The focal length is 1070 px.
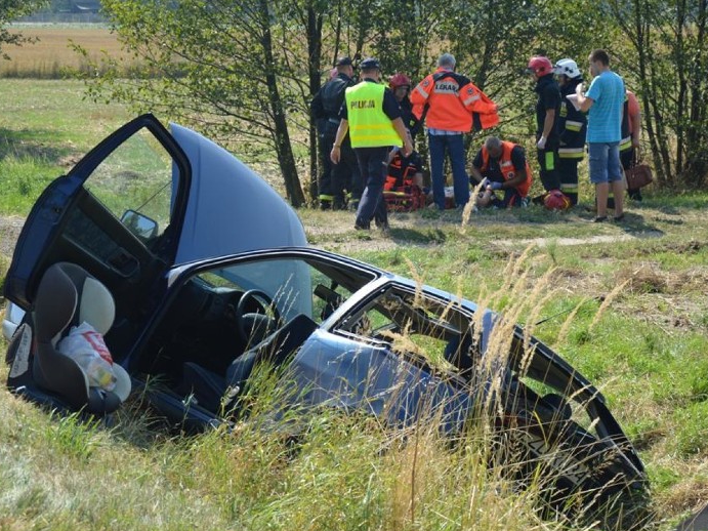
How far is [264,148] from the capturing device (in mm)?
17499

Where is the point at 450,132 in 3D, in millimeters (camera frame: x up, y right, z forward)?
(1638, 1189, 13164)

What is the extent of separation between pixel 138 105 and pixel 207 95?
43.3 inches

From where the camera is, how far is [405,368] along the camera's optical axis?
15.3 ft

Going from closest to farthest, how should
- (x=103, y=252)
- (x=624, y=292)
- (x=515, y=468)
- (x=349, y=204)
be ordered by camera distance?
(x=515, y=468), (x=103, y=252), (x=624, y=292), (x=349, y=204)

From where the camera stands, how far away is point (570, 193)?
14.0 meters

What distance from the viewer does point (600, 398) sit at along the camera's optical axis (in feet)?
17.3

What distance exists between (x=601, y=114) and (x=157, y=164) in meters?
6.93

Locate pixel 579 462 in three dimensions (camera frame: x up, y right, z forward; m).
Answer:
(-0.89, 1.02, 4.83)

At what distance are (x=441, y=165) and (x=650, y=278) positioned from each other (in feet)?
15.4

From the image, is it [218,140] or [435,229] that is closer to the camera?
[435,229]

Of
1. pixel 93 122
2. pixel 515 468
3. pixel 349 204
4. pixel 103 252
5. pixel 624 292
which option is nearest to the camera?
pixel 515 468

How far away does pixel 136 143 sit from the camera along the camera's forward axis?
6.02 m

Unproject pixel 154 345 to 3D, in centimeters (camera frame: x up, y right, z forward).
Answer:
(-43, -106, 570)

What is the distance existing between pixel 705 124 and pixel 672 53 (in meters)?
1.25

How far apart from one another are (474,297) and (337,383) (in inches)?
151

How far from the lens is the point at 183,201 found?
21.1ft

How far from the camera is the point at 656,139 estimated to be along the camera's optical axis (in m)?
17.7

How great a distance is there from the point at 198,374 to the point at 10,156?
1394cm

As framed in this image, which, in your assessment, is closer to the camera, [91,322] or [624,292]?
[91,322]

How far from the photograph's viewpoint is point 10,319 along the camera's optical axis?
6.25 m

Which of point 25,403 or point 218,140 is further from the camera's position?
point 218,140

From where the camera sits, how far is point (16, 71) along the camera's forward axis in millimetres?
47740
